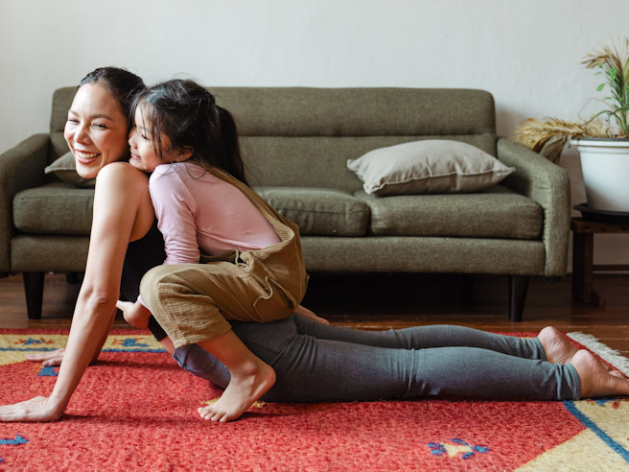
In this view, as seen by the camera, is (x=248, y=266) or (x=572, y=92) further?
(x=572, y=92)

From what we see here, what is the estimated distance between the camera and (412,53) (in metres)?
3.27

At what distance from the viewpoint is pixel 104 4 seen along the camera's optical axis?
3160 mm

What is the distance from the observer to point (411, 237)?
2496 millimetres

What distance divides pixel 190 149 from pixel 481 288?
1.86m

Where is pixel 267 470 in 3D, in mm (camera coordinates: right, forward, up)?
(-85, 1320, -418)

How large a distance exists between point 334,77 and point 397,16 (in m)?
0.38

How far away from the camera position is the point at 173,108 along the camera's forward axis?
1.54 meters

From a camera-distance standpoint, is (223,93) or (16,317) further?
(223,93)

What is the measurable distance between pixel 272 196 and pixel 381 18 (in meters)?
1.21

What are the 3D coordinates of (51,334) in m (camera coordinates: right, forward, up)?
(-0.81, 2.27, -0.30)

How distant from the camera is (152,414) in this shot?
5.25 ft

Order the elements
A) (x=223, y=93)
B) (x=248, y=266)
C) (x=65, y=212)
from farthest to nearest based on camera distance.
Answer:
(x=223, y=93) > (x=65, y=212) > (x=248, y=266)

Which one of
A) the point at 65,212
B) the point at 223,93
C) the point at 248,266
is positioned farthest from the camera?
the point at 223,93

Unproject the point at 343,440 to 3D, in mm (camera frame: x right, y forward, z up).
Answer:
(58, 1466, -404)

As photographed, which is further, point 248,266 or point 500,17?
point 500,17

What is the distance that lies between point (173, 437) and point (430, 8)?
2.40 metres

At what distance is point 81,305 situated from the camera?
4.97 ft

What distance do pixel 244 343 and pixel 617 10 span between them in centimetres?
254

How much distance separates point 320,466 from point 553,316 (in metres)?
1.55

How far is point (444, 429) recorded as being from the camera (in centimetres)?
153

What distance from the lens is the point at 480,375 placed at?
164 cm

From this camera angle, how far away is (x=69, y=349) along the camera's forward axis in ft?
4.99
